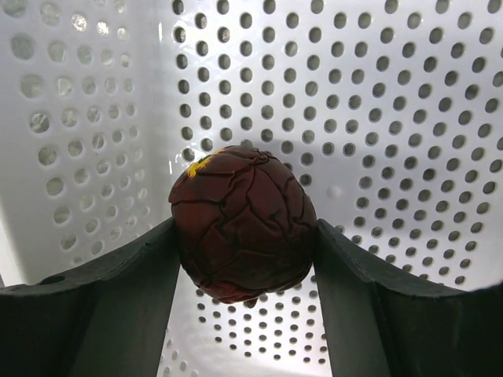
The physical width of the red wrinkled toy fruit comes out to 5.9 centimetres.
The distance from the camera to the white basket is 14.8 centimetres.
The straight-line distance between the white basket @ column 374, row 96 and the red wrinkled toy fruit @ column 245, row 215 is 8.7 centimetres.
